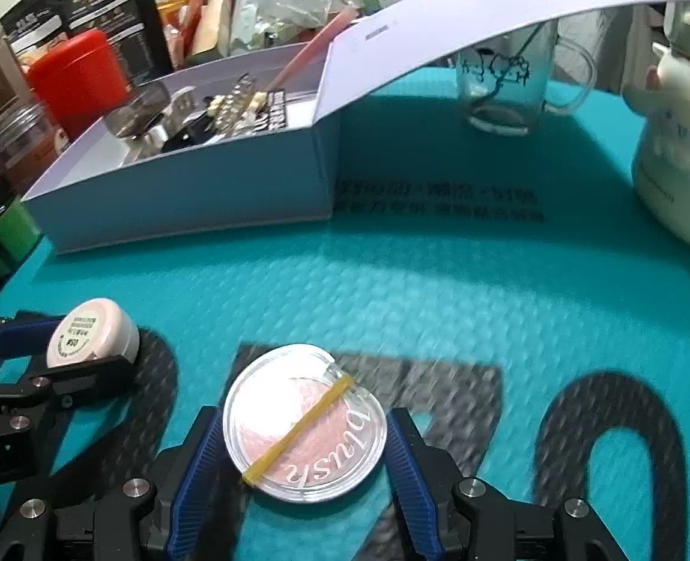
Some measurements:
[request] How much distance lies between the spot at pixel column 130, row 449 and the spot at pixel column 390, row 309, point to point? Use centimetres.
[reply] ~12.7 centimeters.
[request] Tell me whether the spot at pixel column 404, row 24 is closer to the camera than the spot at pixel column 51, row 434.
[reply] No.
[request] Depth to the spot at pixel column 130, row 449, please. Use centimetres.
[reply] ~12.3 centimeters.
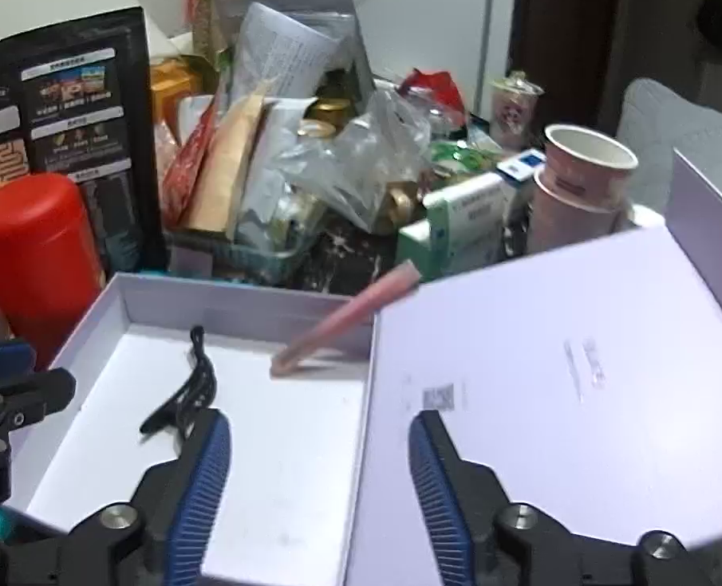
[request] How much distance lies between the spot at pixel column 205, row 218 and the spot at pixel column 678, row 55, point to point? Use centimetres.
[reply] ~277.5 centimeters.
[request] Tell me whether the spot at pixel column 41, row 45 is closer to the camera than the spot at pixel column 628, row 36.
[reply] Yes.
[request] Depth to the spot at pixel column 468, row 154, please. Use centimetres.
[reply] ~56.7 centimeters.
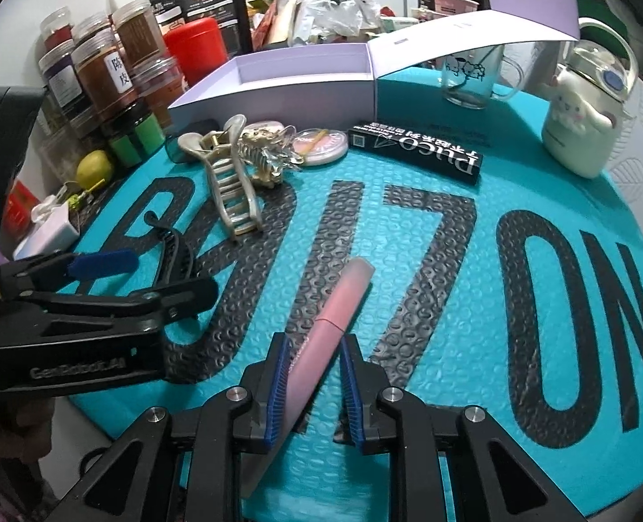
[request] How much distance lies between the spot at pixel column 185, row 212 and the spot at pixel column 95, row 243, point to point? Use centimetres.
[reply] ~11.1 centimeters.
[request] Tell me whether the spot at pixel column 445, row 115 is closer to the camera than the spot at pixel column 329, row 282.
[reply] No.
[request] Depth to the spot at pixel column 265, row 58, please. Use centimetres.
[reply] ~35.8 centimeters.
